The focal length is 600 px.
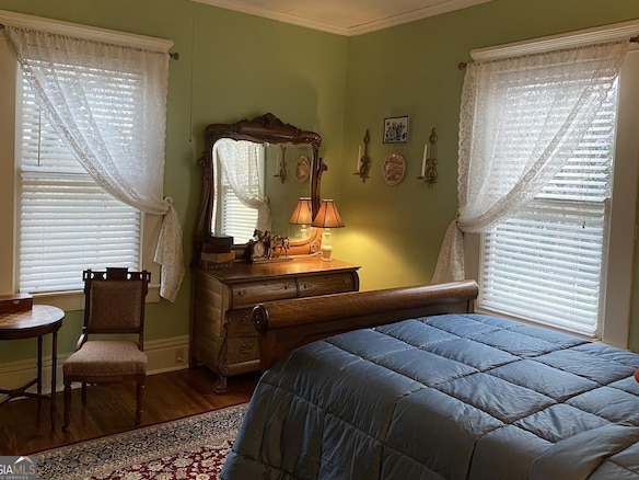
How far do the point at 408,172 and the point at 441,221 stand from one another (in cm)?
49

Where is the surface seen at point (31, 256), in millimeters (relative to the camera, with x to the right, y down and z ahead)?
(-1815, 107, 3786)

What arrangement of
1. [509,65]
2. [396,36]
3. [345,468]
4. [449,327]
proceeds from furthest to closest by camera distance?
[396,36]
[509,65]
[449,327]
[345,468]

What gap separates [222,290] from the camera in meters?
4.06

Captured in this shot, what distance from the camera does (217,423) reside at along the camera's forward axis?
11.7 ft

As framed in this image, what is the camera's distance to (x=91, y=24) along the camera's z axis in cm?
380

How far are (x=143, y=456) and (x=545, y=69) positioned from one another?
314cm

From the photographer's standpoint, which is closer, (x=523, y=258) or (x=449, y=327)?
(x=449, y=327)

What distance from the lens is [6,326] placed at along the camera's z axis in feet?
10.7

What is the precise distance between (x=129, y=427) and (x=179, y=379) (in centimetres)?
80

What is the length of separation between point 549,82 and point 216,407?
2.84 meters

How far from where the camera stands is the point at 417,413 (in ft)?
6.67

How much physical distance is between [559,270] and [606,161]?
0.69m

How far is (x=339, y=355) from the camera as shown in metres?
2.52

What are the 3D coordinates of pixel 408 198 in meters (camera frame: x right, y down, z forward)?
(0.67, -0.31, 4.56)

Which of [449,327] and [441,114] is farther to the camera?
[441,114]

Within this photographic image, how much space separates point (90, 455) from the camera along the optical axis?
3.12 meters

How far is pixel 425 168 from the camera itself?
440 cm

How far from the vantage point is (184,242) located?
14.4 feet

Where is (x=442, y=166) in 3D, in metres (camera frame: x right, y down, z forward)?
(0.88, -0.53, 4.30)

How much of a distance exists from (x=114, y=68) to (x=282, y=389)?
247 cm

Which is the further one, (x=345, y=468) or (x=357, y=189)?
(x=357, y=189)

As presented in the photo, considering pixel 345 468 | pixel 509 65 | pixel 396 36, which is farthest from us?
pixel 396 36
